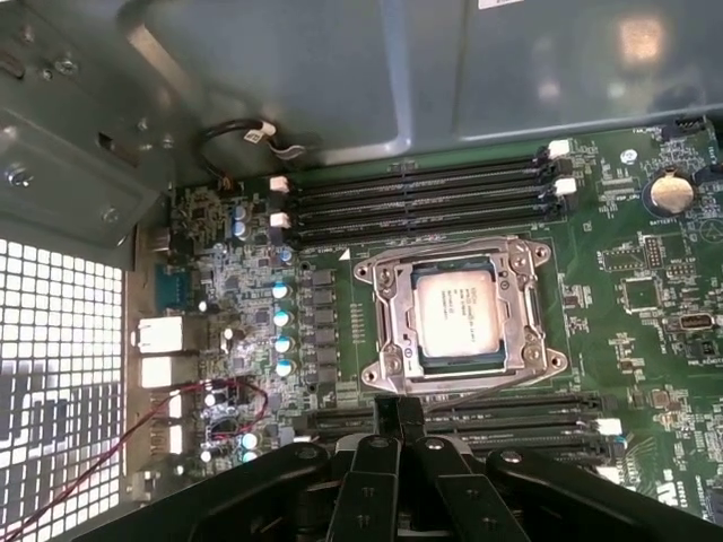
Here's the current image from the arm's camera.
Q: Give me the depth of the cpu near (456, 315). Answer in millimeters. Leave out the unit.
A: 225
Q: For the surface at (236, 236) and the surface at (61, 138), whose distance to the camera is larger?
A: surface at (236, 236)
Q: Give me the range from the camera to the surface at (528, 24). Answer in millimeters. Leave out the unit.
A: 156
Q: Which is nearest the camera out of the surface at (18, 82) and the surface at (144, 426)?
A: surface at (18, 82)
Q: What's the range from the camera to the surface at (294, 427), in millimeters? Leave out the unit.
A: 217
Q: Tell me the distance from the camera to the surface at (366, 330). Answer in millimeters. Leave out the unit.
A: 237
